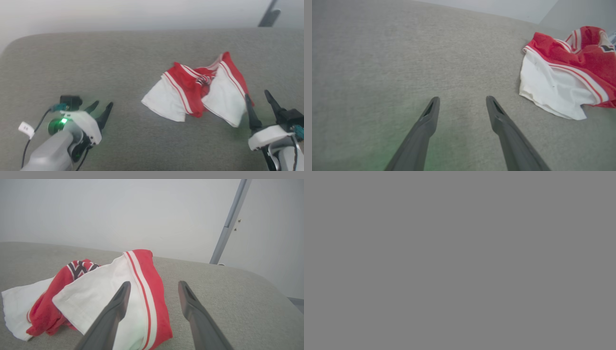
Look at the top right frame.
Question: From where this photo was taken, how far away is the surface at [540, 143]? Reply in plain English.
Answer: 150 millimetres.

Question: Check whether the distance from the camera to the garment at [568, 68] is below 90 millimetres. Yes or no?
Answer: No

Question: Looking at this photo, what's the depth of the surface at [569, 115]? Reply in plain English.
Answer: That's 180 millimetres.

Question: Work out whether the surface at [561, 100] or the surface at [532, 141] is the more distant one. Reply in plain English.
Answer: It's the surface at [561, 100].

